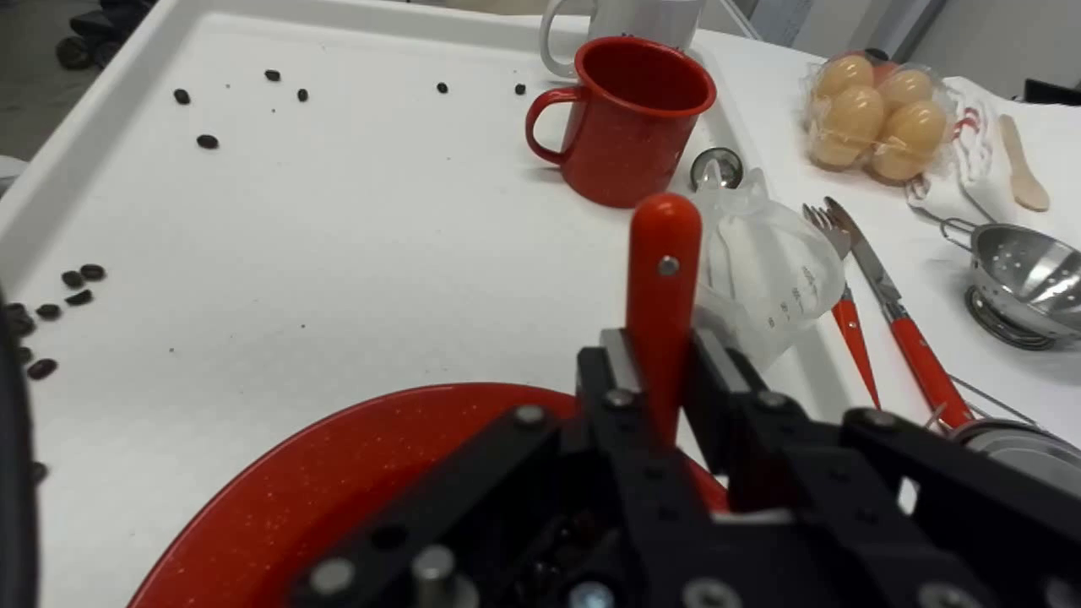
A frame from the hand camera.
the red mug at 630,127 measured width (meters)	0.082
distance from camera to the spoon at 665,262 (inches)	6.0
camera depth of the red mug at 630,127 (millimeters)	367
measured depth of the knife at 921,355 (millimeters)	365
